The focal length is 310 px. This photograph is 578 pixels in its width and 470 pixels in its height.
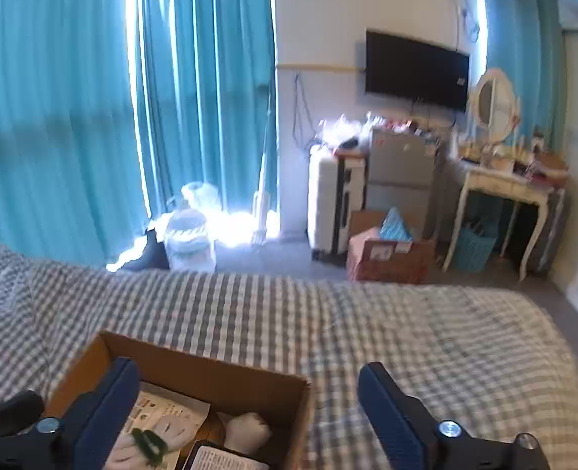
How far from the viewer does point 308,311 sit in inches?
17.91

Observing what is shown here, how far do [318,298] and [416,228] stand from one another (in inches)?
59.60

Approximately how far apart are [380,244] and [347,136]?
63.9 cm

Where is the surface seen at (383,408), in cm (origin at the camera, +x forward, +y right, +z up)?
(9.0, 3.4, -5.7)

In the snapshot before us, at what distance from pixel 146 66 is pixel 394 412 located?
7.524ft

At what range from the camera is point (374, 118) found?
5.734 feet

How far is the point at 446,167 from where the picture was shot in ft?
5.937

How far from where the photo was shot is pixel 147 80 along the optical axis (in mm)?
1800

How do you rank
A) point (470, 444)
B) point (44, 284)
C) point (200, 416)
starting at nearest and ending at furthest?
point (470, 444)
point (200, 416)
point (44, 284)

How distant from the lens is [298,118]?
192.4 centimetres

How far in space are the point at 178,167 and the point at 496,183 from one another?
2126mm

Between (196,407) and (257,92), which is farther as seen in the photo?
(257,92)

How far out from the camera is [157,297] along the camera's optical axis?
1.489 feet

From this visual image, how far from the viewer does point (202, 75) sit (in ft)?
6.080

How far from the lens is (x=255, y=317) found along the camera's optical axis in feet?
1.413

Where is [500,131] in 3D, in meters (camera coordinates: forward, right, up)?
(1.710, 1.468, 0.757)

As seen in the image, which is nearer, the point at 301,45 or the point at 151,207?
the point at 301,45

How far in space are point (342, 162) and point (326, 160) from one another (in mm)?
82

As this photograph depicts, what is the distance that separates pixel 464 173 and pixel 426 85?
1.978 ft

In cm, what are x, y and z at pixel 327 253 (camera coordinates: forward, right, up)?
(189.8, 23.5, -10.9)

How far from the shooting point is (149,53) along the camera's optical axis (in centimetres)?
174.0

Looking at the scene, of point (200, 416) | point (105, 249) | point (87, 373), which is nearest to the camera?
point (87, 373)

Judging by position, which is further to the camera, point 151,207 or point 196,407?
point 151,207
